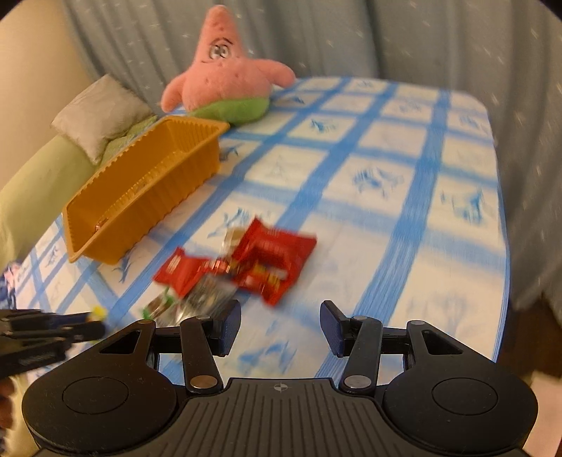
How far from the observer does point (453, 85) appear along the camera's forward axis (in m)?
0.420

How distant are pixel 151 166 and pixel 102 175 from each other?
0.097m

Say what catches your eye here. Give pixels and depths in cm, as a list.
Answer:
- pink plush (224,81): 36.6 cm

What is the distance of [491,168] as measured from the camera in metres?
0.244

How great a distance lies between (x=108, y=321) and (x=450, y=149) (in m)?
0.483

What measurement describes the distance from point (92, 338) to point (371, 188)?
13.01 inches

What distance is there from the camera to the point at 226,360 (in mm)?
195

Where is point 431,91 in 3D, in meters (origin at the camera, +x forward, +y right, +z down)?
(0.417, 0.316, -0.319)

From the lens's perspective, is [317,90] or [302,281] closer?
[302,281]

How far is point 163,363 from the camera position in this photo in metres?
0.202

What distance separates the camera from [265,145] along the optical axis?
1.272ft

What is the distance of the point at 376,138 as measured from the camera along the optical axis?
1.096 ft

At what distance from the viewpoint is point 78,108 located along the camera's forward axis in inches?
35.26

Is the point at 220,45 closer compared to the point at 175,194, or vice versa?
the point at 175,194

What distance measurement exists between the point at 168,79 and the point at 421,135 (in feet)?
3.529

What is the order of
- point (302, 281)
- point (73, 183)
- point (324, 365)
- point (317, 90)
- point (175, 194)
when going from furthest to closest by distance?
point (73, 183) → point (317, 90) → point (175, 194) → point (302, 281) → point (324, 365)

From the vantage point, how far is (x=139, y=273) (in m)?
0.284

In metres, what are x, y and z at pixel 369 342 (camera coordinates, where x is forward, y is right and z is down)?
(0.077, 0.028, 0.032)
